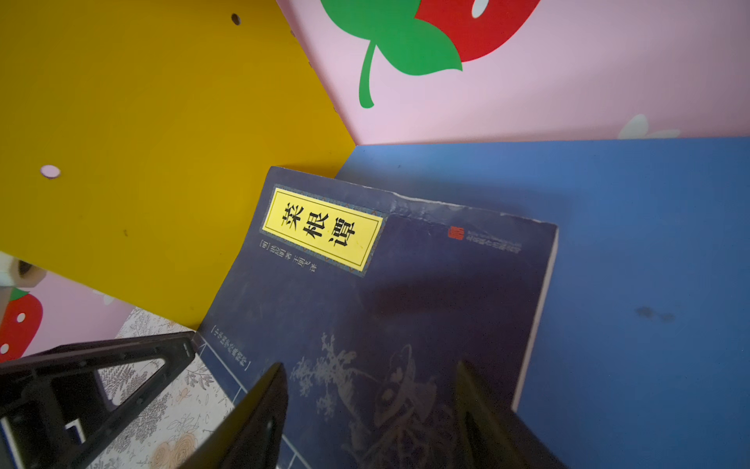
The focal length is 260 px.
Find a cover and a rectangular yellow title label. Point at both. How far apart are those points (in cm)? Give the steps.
Cover: pixel (376, 285), depth ≈ 12.7 cm
Rectangular yellow title label: pixel (334, 230), depth ≈ 15.2 cm
Difference in the image plane ≈ 3.4 cm
Depth difference = 15.2 − 12.7 = 2.5 cm
Distance = √(difference in the image plane² + depth difference²) = √(3.4² + 2.5²) = 4.2 cm
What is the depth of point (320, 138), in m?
0.23
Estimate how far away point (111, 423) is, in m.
0.14
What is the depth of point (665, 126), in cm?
21.7
